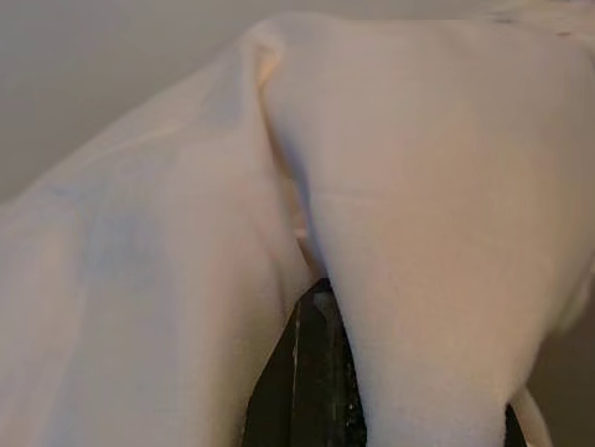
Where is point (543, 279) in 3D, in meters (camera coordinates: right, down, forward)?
(0.039, 0.009, 0.078)

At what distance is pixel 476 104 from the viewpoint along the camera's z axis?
113 mm

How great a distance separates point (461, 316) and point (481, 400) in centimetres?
1.2

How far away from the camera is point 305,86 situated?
0.123 m

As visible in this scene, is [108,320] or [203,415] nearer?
[203,415]

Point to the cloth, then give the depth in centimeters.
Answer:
[436,251], 7.7 centimeters

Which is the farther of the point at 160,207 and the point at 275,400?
the point at 160,207

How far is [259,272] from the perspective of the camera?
0.312ft

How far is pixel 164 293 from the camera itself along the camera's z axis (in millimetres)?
92

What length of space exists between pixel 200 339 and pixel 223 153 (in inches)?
2.23

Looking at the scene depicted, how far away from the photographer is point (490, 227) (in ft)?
0.274

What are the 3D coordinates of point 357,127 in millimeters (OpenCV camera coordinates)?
(12, -20, 104)

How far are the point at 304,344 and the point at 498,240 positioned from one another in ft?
0.119

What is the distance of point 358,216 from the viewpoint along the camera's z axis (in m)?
0.084

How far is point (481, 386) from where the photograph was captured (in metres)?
0.063

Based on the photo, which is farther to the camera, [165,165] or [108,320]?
[165,165]

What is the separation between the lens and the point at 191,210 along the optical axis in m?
0.108

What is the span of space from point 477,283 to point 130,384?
56 mm
